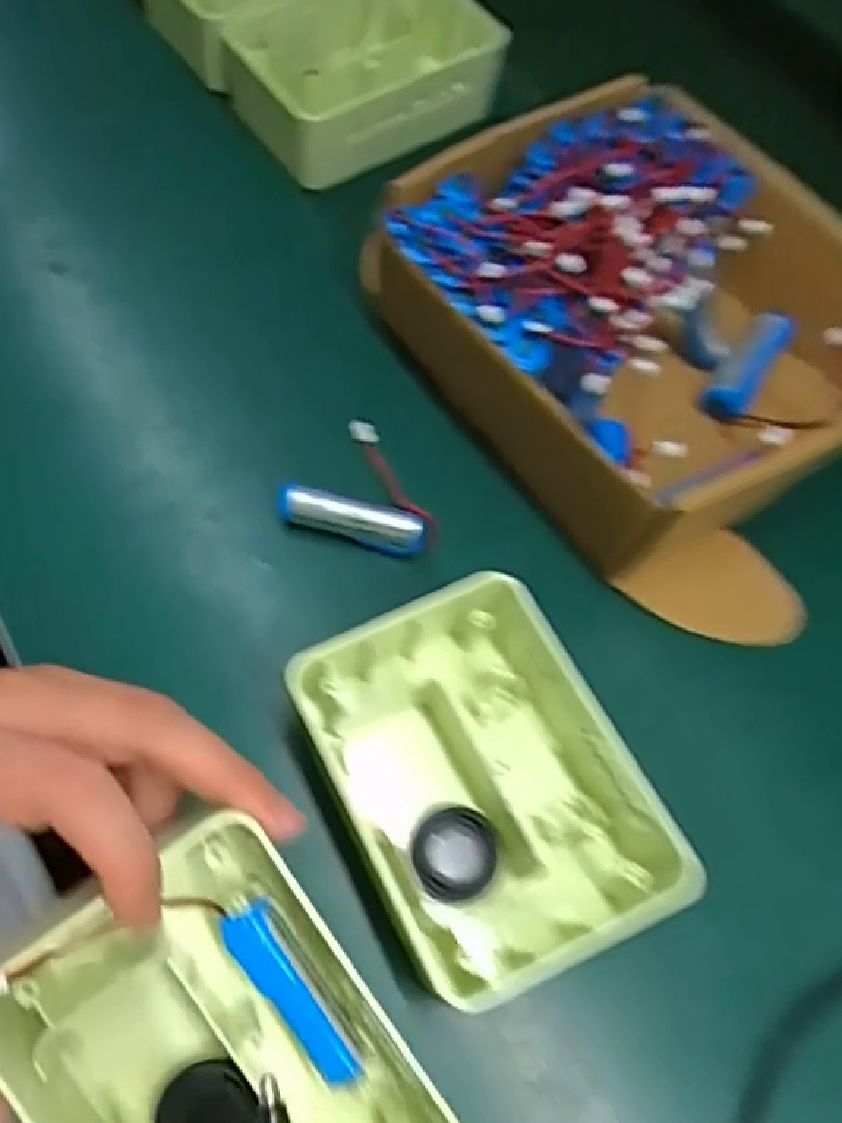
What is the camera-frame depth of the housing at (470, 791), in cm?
34.7
